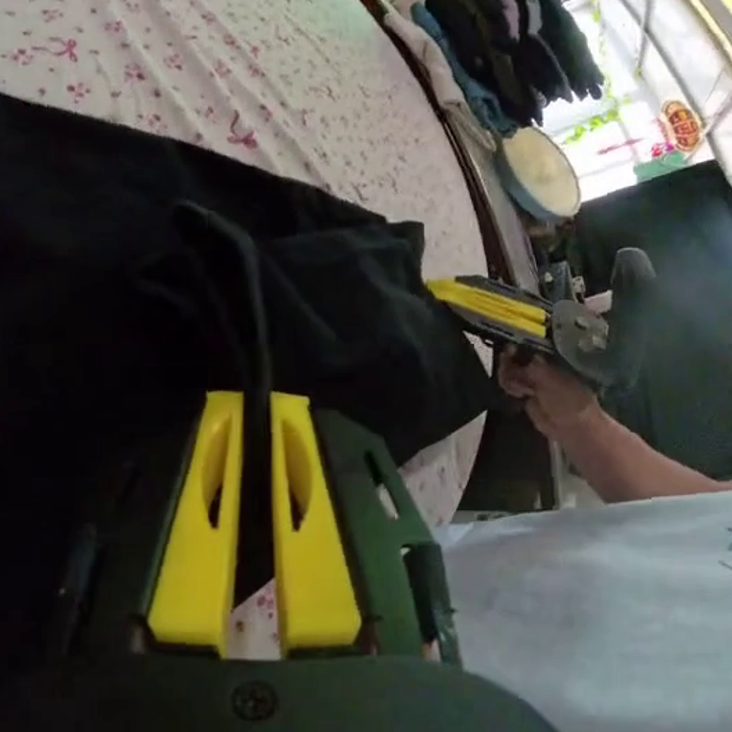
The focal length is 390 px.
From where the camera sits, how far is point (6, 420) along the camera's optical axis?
0.102 metres

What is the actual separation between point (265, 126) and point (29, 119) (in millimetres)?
217

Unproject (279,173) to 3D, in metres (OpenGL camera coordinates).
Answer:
(-0.065, 0.162, -0.304)

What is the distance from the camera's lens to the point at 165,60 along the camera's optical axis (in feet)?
0.760

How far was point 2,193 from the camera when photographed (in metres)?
0.107

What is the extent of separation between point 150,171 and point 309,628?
0.220m

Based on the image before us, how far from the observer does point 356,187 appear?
40.8cm

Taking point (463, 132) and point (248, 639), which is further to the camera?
point (463, 132)

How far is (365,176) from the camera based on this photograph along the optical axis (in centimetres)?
43.3

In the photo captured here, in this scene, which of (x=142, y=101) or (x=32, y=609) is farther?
(x=142, y=101)

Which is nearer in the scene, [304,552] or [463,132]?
[304,552]

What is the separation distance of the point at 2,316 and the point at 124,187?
3.71 inches

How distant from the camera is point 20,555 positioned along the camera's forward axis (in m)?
0.095

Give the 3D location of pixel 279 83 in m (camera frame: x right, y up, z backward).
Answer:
(-0.071, 0.297, -0.348)

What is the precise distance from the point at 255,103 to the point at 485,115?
2.647 feet

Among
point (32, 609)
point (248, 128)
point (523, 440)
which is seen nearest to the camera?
point (32, 609)

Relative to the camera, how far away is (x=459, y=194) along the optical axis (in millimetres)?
747

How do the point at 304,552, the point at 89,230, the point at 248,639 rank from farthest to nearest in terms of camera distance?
the point at 248,639 → the point at 89,230 → the point at 304,552

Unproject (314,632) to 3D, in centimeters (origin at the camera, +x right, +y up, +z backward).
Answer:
(-0.7, -4.6, -5.8)

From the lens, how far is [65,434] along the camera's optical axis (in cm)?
12.2

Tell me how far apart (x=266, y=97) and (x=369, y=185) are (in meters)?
0.153

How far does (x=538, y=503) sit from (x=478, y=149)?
916 mm

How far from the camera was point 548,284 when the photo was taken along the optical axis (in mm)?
1135
